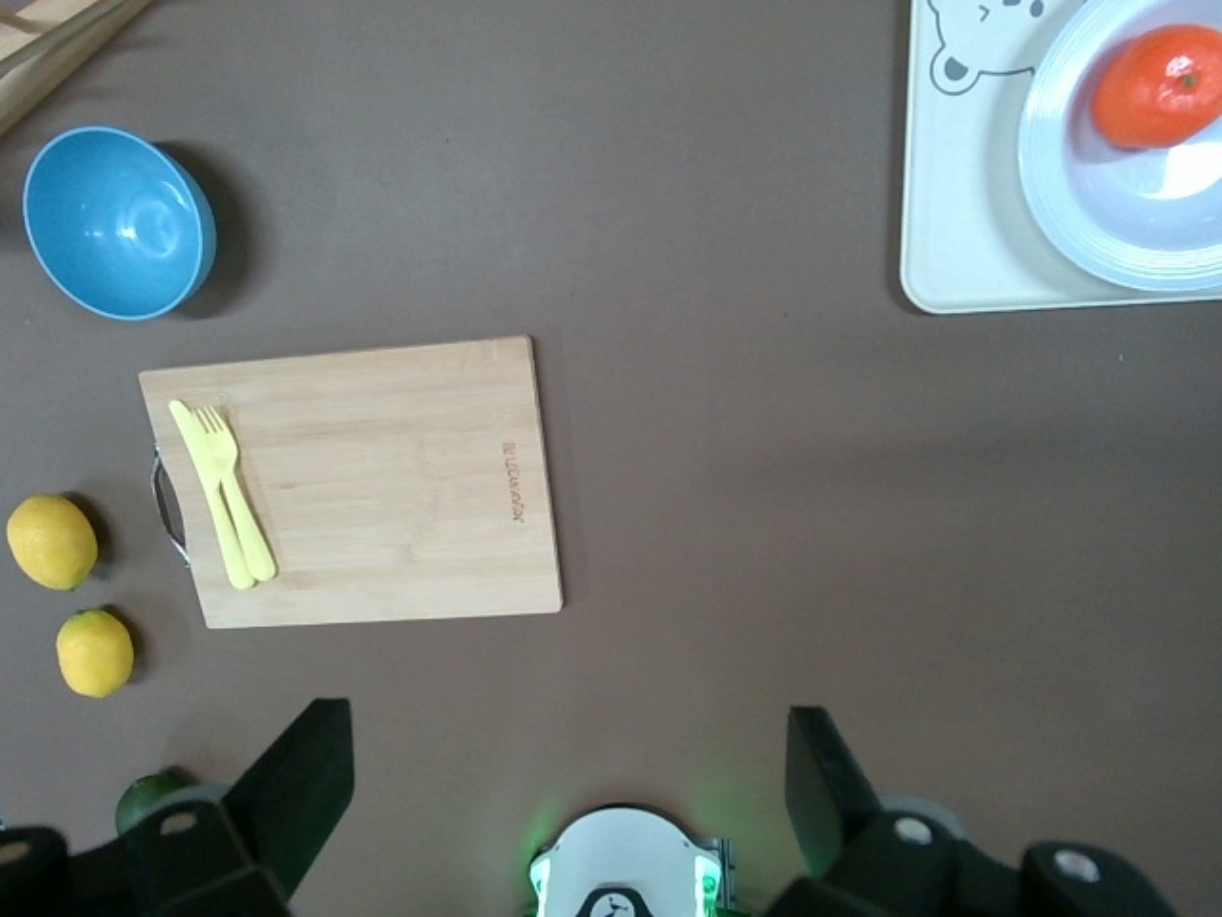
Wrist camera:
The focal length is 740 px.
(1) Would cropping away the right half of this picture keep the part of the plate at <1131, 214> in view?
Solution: no
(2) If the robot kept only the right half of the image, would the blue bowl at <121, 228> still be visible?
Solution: no
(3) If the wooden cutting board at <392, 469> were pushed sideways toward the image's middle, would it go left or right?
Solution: right
